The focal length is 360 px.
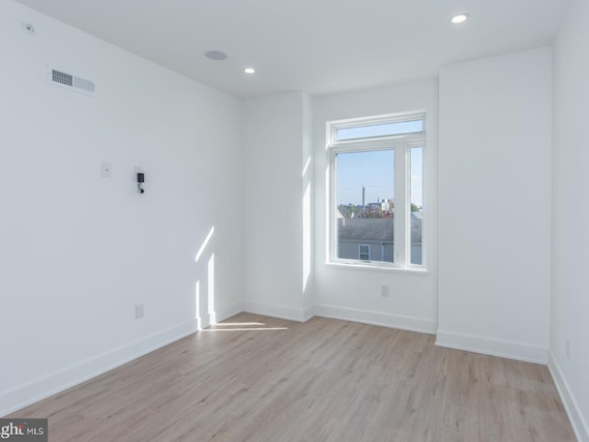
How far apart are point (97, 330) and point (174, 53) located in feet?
8.15

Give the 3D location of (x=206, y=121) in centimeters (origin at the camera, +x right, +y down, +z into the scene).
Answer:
(-100, -114, 411)

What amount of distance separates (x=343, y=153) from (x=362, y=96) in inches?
27.6

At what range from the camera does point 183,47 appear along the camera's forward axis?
3.11m

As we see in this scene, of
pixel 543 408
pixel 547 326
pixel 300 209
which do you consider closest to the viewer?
pixel 543 408

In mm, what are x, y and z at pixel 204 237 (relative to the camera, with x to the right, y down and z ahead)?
(-1020, 188, 4092)

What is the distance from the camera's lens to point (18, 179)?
2.50 meters

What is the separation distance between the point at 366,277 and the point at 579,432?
238 centimetres

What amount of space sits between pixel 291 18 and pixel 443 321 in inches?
120

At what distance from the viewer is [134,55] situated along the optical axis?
3.28 metres

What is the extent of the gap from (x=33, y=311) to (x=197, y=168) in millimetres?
2016

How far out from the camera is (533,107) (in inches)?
121

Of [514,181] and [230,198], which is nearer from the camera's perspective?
[514,181]

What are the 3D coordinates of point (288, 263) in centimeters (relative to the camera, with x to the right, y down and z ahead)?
(-7, 52, 439)

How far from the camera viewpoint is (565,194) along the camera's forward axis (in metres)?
2.52

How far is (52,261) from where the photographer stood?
269cm

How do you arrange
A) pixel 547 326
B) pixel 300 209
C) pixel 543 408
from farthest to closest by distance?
1. pixel 300 209
2. pixel 547 326
3. pixel 543 408

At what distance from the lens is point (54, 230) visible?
2703 millimetres

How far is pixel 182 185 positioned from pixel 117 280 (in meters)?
1.16

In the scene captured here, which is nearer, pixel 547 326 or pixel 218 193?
pixel 547 326

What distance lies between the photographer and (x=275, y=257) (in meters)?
4.48

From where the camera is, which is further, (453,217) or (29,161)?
(453,217)

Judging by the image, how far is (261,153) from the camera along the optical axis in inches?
179
